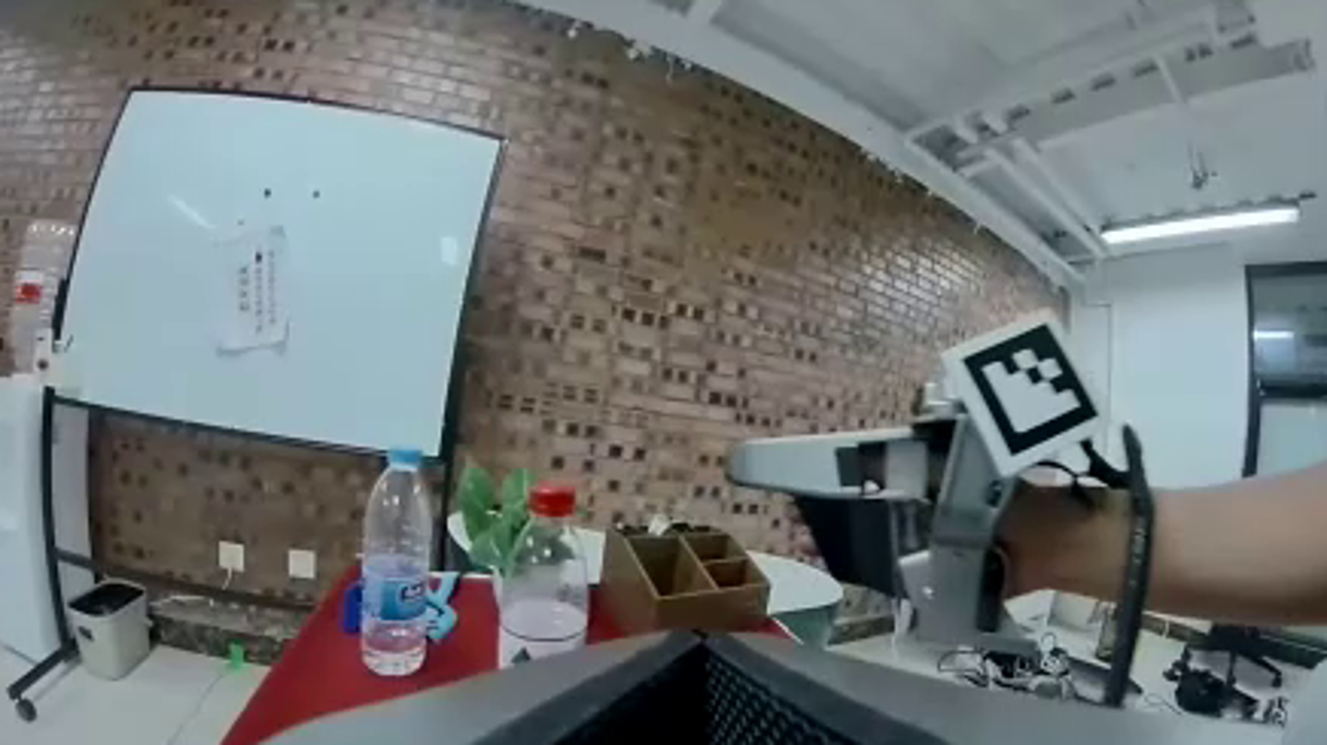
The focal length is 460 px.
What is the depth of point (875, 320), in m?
2.13
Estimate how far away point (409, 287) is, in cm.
105.0
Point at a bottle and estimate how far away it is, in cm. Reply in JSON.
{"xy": [546, 585], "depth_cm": 30.3}
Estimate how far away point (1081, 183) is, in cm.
238.7
